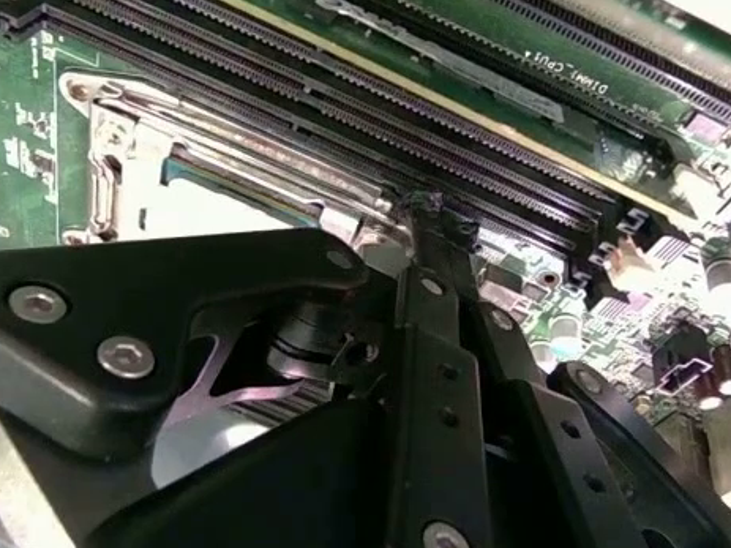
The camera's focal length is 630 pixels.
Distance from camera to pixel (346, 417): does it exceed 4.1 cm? yes
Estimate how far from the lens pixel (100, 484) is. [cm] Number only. 6.9
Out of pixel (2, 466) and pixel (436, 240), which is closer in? pixel (2, 466)
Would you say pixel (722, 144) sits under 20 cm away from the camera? yes
